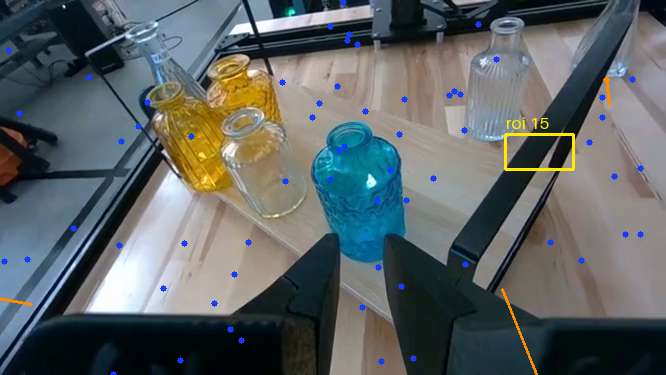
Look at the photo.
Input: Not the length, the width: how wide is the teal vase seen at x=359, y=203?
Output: Around 2.3 inches, I'd say.
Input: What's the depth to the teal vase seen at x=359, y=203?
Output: 8.8 inches or so.
